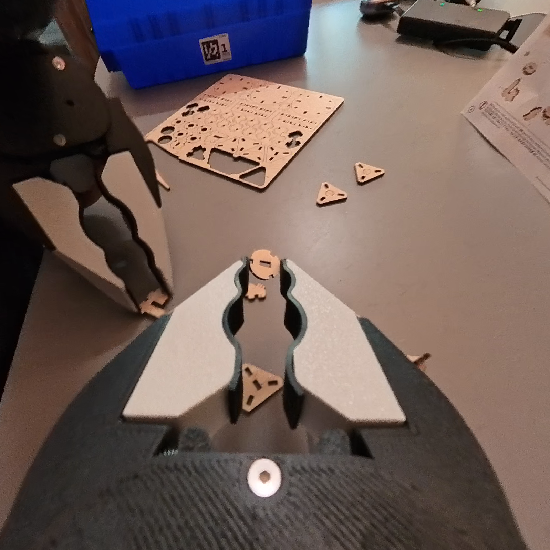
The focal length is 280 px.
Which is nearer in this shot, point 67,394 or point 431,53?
point 67,394

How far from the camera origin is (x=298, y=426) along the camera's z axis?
6.36 inches

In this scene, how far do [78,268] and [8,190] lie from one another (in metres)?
0.053

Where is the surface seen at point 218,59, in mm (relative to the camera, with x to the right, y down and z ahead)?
(-82, -307, 409)

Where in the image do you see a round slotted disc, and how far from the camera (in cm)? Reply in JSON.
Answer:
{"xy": [263, 263], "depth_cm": 15.4}

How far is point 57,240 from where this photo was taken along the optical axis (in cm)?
16.5

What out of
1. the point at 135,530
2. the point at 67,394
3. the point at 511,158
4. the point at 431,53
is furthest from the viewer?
the point at 431,53

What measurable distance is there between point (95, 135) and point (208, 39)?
315 mm

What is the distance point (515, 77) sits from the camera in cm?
28.3

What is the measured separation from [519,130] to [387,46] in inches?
10.42

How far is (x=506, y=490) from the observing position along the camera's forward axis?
0.463 ft

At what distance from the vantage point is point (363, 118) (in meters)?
0.334

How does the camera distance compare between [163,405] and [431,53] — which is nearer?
[163,405]

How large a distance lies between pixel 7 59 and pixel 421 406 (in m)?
0.244

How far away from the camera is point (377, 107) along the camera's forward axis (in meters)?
0.344

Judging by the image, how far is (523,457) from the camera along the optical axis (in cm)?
14.9

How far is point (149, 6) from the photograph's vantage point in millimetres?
341

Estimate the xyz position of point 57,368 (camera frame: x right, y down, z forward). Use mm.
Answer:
(-154, 67, 188)
